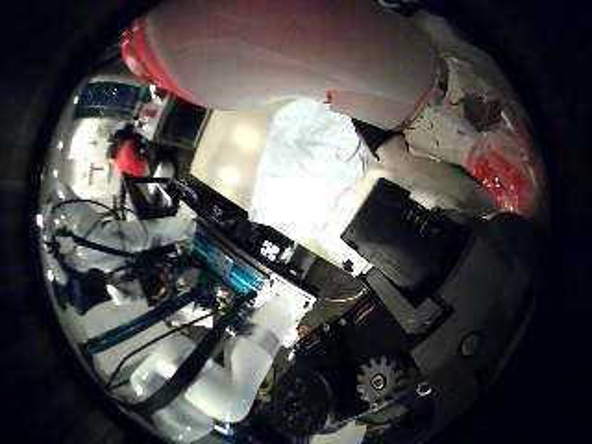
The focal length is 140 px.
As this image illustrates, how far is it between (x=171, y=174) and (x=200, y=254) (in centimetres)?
176.9

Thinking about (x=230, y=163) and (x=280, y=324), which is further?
(x=230, y=163)

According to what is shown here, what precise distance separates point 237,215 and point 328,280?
3.099ft

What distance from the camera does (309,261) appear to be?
2.501ft

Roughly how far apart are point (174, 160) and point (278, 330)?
2360mm

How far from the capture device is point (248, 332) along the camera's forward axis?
21.9cm

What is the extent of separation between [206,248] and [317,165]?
45.6cm

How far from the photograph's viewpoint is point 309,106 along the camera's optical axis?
0.298m

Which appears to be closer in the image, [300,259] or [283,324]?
[283,324]

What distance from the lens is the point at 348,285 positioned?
1.064 m

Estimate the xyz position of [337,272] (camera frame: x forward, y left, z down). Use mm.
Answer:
(1082, -354, 441)

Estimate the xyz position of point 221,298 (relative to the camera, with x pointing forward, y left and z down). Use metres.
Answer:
(0.638, 0.396, 0.430)

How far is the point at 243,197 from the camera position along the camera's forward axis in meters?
0.433

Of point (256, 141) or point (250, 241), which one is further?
point (250, 241)

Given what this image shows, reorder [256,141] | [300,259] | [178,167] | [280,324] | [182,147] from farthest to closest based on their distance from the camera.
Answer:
[178,167], [182,147], [300,259], [256,141], [280,324]

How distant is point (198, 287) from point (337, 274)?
985mm

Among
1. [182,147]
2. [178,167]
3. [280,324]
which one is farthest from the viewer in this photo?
[178,167]

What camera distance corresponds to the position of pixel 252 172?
0.414 metres

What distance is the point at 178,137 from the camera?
4.692 feet

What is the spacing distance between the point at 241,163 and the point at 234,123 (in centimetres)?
17.8

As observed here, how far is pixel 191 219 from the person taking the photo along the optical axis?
444 mm

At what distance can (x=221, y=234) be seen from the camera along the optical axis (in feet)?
1.376

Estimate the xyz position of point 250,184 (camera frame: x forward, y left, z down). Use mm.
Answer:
(420, 137, -110)
